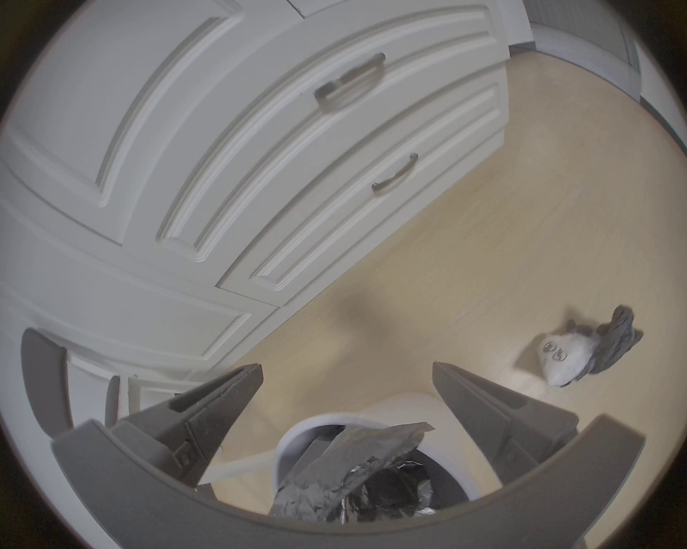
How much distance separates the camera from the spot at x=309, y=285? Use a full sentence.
Seen from the camera, the spot at x=309, y=285 lies at a depth of 0.471m.
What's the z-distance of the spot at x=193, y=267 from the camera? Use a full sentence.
The range from the camera to the spot at x=193, y=267 is 0.267m.
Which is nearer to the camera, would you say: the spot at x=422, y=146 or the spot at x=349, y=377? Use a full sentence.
Comparing the spot at x=422, y=146 with the spot at x=349, y=377, the nearer to the camera is the spot at x=422, y=146.
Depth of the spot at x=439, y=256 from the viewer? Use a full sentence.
The camera depth at the spot at x=439, y=256 is 0.383m.
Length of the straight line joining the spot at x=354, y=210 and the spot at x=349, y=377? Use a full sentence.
The vector from the spot at x=354, y=210 to the spot at x=349, y=377 has a length of 0.361m.
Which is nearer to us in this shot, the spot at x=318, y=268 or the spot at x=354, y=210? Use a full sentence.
Checking the spot at x=318, y=268 against the spot at x=354, y=210, the one with less depth is the spot at x=354, y=210.
